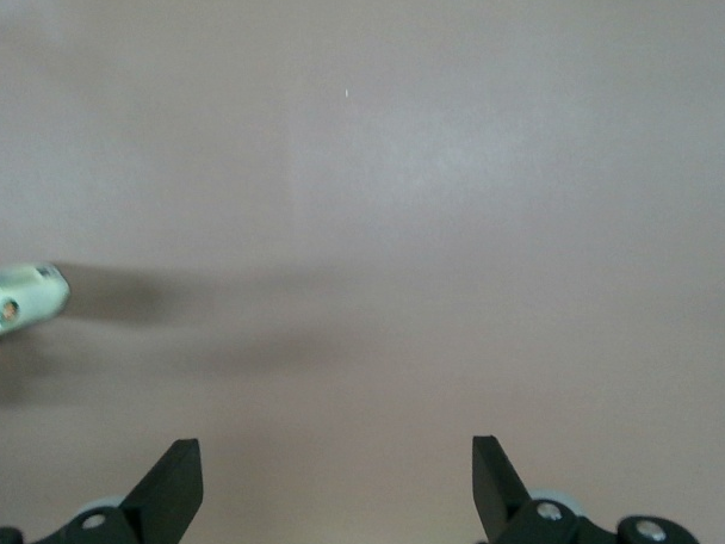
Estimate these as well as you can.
**What's nearer the camera in this picture, the point at (466, 434) or the can @ (19, 302)?**
It's the can @ (19, 302).

**In this picture, how far from the camera is the point at (500, 93)?**
That's 59.2 cm.

**Looking at this photo, what's the depth of the point at (361, 327)?**
It's about 63.3 cm away.

**The point at (619, 290) is how far from the camera?**
Looks like 62.8 cm.

**From the camera, how far is the point at (488, 129)?**
The depth is 59.7 cm.

